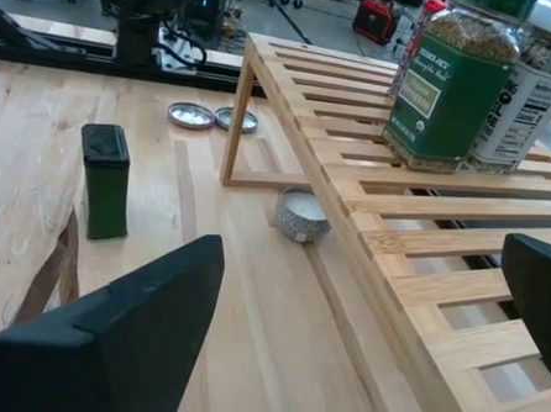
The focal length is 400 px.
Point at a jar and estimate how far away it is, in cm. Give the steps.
Position in the image: (468, 49)
Opposite edges: (416, 53), (496, 95)
Size in the image = sqrt((496 - 416)^2 + (95 - 53)^2) = 90 px
True size: about 5.1 cm
Distance from the camera = focal length * true size / size in the image = 400 * 5.1 / 90 = 22.7 cm
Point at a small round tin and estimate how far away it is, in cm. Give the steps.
Position in the image: (192, 116)
Opposite edges: (168, 115), (214, 115)
Size in the image = 214 - 168 = 46 px
True size: about 6.1 cm
Distance from the camera = focal length * true size / size in the image = 400 * 6.1 / 46 = 53.0 cm
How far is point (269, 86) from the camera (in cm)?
30.2
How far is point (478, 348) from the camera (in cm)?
14.5
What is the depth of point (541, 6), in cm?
22.3
